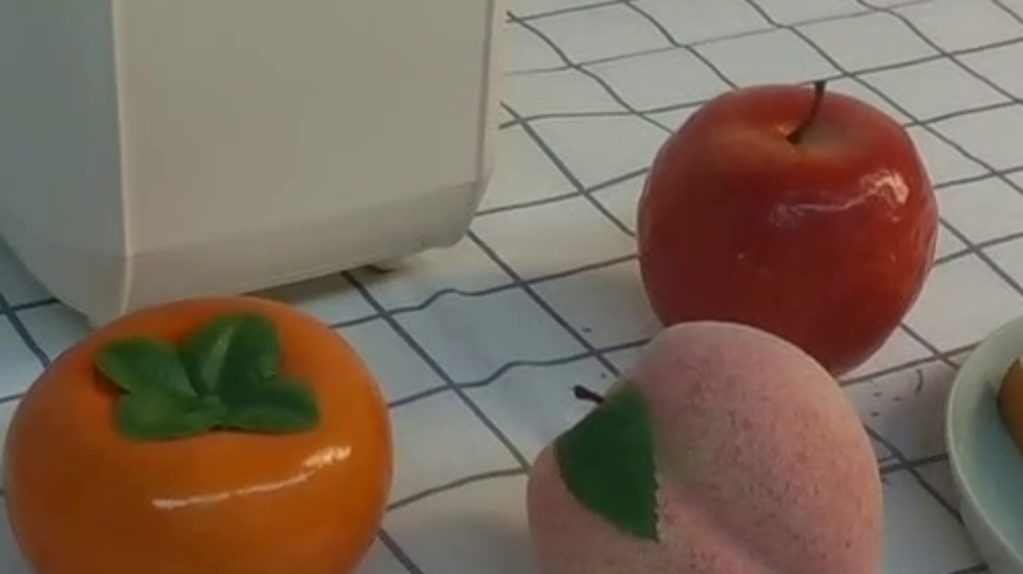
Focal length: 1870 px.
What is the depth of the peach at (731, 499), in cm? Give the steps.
Physical size ≈ 7.6 cm
Edges: (531, 471), (879, 521)
Size in pixels = √((879 - 531)² + (521 - 471)²) = 352 px
Distance = focal length × physical size / size in pixels = 1870 × 7.6 / 352 = 40.4 cm
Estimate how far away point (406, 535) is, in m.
0.460
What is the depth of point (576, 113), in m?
0.665
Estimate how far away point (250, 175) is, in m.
0.483
